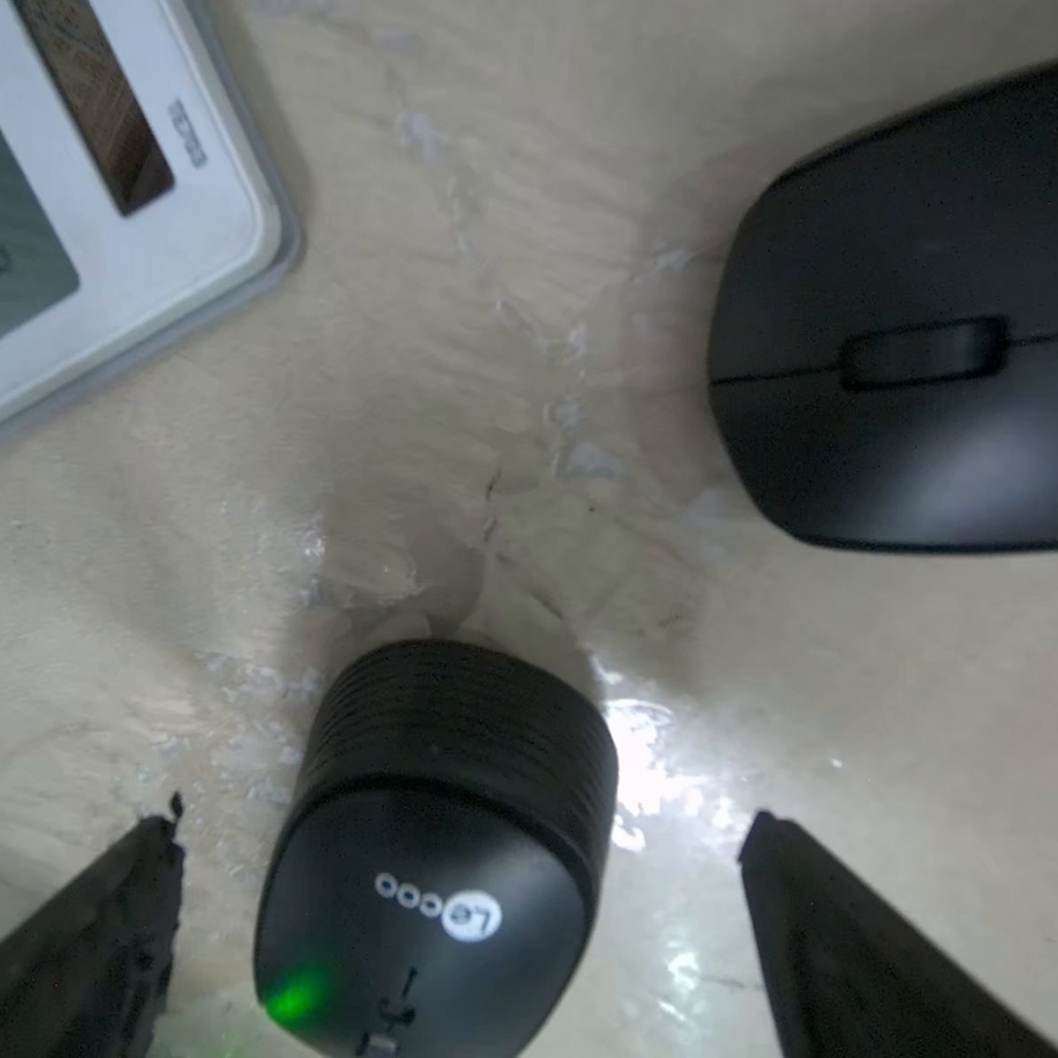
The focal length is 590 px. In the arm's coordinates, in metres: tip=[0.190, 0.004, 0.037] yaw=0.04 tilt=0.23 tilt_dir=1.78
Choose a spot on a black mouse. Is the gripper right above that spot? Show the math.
Black mouse: pixel (435, 852)
Going straight down, the gripper lands at: (478, 848)
Offset right in the picture ≈ -0.007 m
Offset up in the picture ≈ 0.002 m
Picture right, in the arm's axes = (cos(yaw), sin(yaw)) = (cos(0.04), sin(0.04)) = (0.999, 0.040)
Picture up, in the arm's axes = (-sin(yaw), cos(yaw)) = (-0.040, 0.999)
Move = offset right × picture right + offset up × picture up = -0.007 × (0.999, 0.040) + 0.002 × (-0.040, 0.999) = (-0.007, 0.002) m
Target = tip + move = (0.190, 0.004) + (-0.007, 0.002) = (0.183, 0.006) m
Length of the move = √((-0.007)² + 0.002²) = 0.007 m
Lined up (within 0.02 m)? 0.007 < 0.02, so yes
